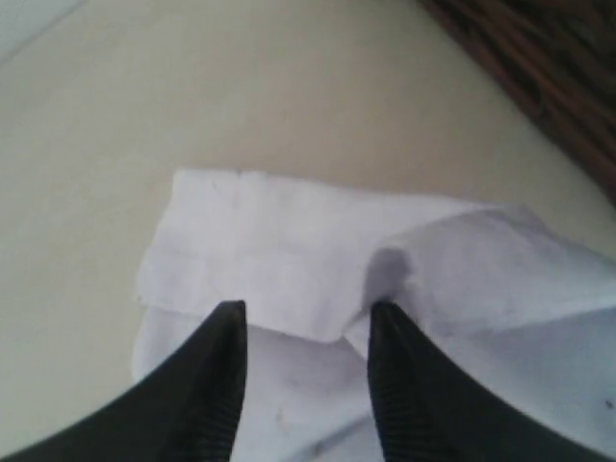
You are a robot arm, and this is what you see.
Operator: In terms of distance from the camera, does the sleeve located at (251, 242) exceed pixel (201, 412)?
1. Yes
2. No
Robot: 1
Operator: Tell me the distance from the viewpoint to pixel (149, 40).
1. 791 mm
2. 246 mm
3. 363 mm
4. 536 mm
Robot: 2
Operator: Does pixel (291, 351) lie farther from the camera than pixel (183, 100)?
1. Yes
2. No
Robot: 2
